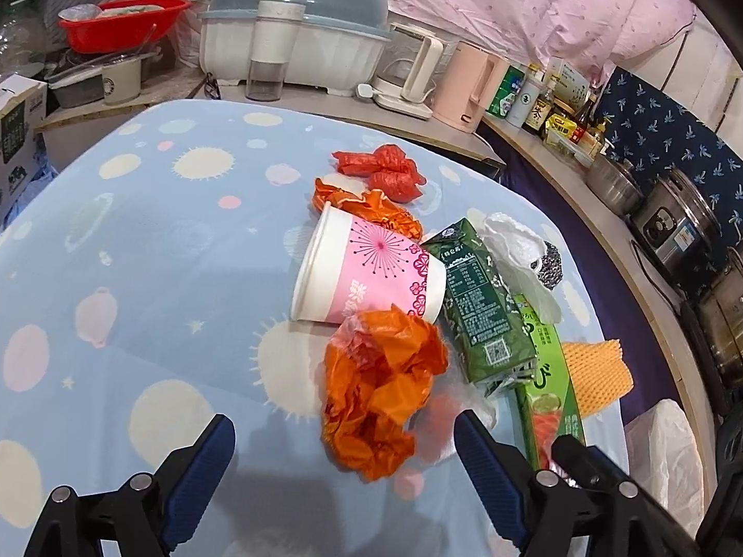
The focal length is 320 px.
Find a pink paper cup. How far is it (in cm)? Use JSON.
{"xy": [356, 265], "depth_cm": 17.2}
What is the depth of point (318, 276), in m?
0.17
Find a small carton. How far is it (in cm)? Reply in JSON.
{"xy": [548, 407], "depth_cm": 17.4}
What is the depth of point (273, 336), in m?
0.19
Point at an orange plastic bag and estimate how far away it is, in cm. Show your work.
Location: (382, 360)
Edge pixels: (325, 371), (420, 407)
Size in the image = sqrt((420 - 325)**2 + (407 - 371)**2) = 102 px
Physical size ~ 4.7 cm
Distance = focal length * physical size / size in the image = 320 * 4.7 / 102 = 14.7 cm
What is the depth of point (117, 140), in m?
0.26
